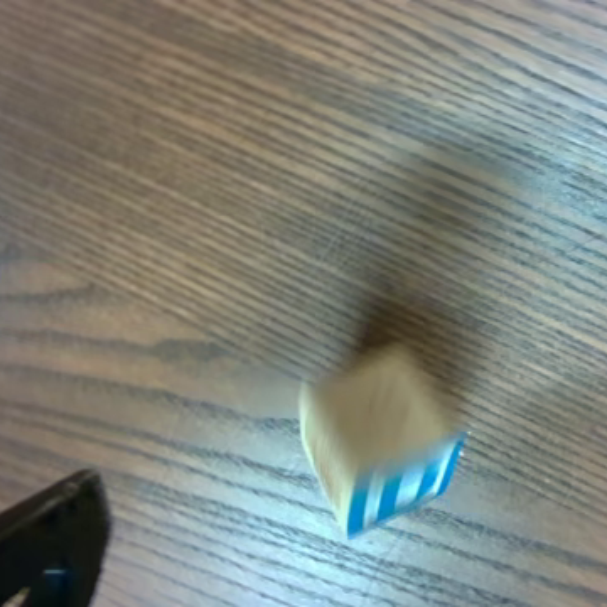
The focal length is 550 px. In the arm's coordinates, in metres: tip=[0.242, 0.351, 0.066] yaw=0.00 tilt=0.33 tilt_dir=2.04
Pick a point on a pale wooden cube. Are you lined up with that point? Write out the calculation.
Pale wooden cube: at (381, 439)
Going straight down, the gripper lands at: (388, 426)
Offset right in the picture ≈ -0.001 m
Offset up in the picture ≈ -0.004 m
Picture right, in the arm's axes = (cos(yaw), sin(yaw)) = (cos(0.00), sin(0.00)) = (1.000, 0.000)
Picture up, in the arm's axes = (-sin(yaw), cos(yaw)) = (0.000, 1.000)
Move = offset right × picture right + offset up × picture up = -0.001 × (1.000, 0.000) + (-0.004) × (0.000, 1.000) = (-0.001, -0.004) m
Goal = tip + move = (0.242, 0.351) + (-0.001, -0.004) = (0.241, 0.347) m
Distance to move = √((-0.001)² + (-0.004)²) = 0.004 m
Lined up (within 0.02 m)? 0.004 < 0.02, so yes
